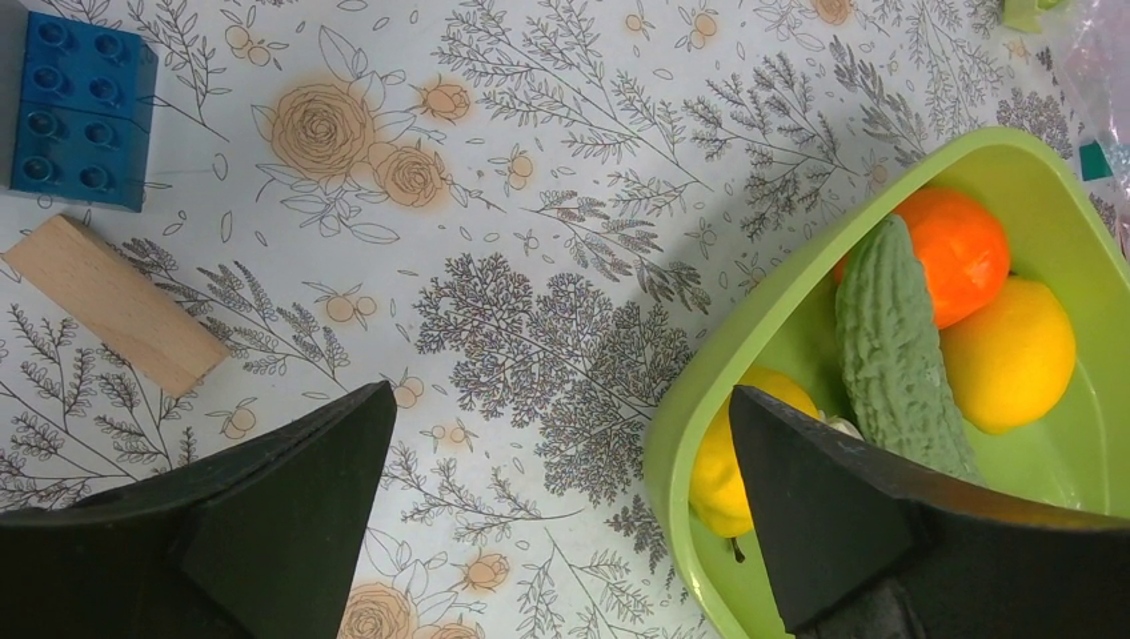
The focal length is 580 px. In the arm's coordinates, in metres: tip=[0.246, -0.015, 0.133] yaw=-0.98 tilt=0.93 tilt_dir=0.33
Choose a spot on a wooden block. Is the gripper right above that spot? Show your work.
Wooden block: pixel (112, 302)
Going straight down, the gripper lands at: (477, 368)
Offset right in the image ≈ -0.139 m
Offset up in the image ≈ 0.028 m
Image right, in the arm's axes = (cos(yaw), sin(yaw)) = (cos(-0.98), sin(-0.98)) = (0.557, -0.830)
Image up, in the arm's axes = (-sin(yaw), cos(yaw)) = (0.830, 0.557)
Move = offset right · image right + offset up · image up = -0.139 · (0.557, -0.830) + 0.028 · (0.830, 0.557) = (-0.054, 0.131) m
Target = tip + move = (0.246, -0.015) + (-0.054, 0.131) = (0.192, 0.116) m
Distance to move = √((-0.054)² + 0.131²) = 0.142 m
Lined up (within 0.02 m)? 0.142 ≥ 0.02, so no
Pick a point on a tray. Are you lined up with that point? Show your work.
Tray: pixel (693, 386)
Going straight down, the gripper lands at: (477, 368)
Offset right in the image ≈ 0.077 m
Offset up in the image ≈ -0.005 m
Image right, in the arm's axes = (cos(yaw), sin(yaw)) = (cos(-0.98), sin(-0.98)) = (0.557, -0.830)
Image up, in the arm's axes = (-sin(yaw), cos(yaw)) = (0.830, 0.557)
Move = offset right · image right + offset up · image up = 0.077 · (0.557, -0.830) + (-0.005) · (0.830, 0.557) = (0.039, -0.067) m
Target = tip + move = (0.246, -0.015) + (0.039, -0.067) = (0.285, -0.082) m
Distance to move = √(0.039² + (-0.067)²) = 0.078 m
Lined up (within 0.02 m)? 0.078 ≥ 0.02, so no
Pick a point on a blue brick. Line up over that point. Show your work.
Blue brick: pixel (72, 113)
Going straight down, the gripper lands at: (477, 368)
Offset right in the image ≈ -0.149 m
Offset up in the image ≈ 0.095 m
Image right, in the arm's axes = (cos(yaw), sin(yaw)) = (cos(-0.98), sin(-0.98)) = (0.557, -0.830)
Image up, in the arm's axes = (-sin(yaw), cos(yaw)) = (0.830, 0.557)
Move = offset right · image right + offset up · image up = -0.149 · (0.557, -0.830) + 0.095 · (0.830, 0.557) = (-0.004, 0.177) m
Target = tip + move = (0.246, -0.015) + (-0.004, 0.177) = (0.242, 0.162) m
Distance to move = √((-0.004)² + 0.177²) = 0.177 m
Lined up to begin with (within 0.02 m)? 0.177 ≥ 0.02, so no
